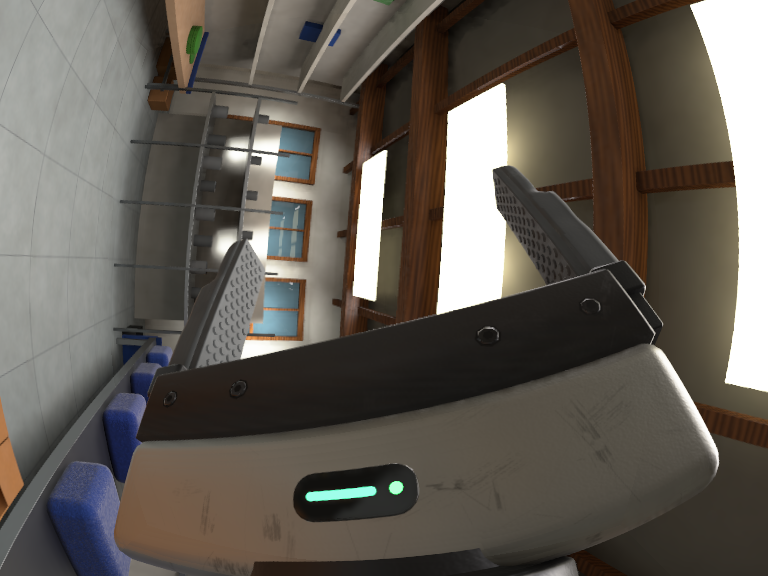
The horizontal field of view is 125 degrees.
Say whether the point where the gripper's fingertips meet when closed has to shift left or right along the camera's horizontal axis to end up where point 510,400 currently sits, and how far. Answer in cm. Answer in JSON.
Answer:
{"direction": "right", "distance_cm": 2.5}

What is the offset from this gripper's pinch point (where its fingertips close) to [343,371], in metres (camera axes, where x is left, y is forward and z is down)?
(0.001, -0.087, 0.045)

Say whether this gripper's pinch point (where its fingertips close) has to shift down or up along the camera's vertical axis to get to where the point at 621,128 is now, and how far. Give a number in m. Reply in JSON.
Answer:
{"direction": "up", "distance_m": 0.765}

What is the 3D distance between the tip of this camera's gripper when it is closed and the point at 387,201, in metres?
4.47

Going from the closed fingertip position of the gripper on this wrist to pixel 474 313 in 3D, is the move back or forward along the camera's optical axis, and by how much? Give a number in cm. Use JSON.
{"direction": "back", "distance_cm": 8.5}

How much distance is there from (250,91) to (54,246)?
4364 millimetres

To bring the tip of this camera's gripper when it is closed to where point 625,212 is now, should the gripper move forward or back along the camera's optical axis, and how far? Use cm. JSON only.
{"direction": "forward", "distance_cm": 120.3}

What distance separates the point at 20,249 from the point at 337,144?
5.05 m

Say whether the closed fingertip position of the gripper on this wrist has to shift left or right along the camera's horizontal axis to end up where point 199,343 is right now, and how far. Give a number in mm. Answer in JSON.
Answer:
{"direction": "left", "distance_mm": 54}

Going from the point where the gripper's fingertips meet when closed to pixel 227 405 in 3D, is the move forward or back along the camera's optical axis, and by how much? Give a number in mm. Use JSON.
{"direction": "back", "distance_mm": 86}

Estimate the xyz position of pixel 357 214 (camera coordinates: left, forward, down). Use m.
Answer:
(0.353, 4.593, -0.979)

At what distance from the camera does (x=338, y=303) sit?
542.0cm

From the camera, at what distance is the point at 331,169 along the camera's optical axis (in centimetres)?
553.7

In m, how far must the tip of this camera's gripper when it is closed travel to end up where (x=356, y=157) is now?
4.78

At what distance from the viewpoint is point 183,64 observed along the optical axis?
2621 mm

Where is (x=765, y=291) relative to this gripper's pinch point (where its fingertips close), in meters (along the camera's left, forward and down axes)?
(-1.482, 0.625, 0.043)

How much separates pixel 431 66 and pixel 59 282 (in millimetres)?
3823

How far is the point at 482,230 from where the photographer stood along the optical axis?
241.2cm

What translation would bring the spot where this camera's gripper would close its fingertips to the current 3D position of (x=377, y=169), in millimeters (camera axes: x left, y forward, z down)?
(74, 3985, -1423)

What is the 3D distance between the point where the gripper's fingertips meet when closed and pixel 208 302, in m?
0.07
